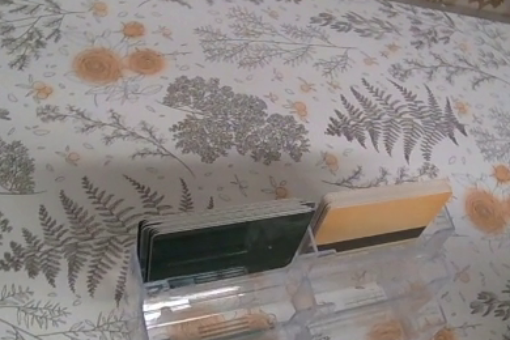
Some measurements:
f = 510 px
Does the photo show a tan-orange card? Reply YES or NO.
=> YES.
black card visible? Reply YES or NO.
=> YES.
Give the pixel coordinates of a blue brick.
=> No blue brick in view, so I can't say.
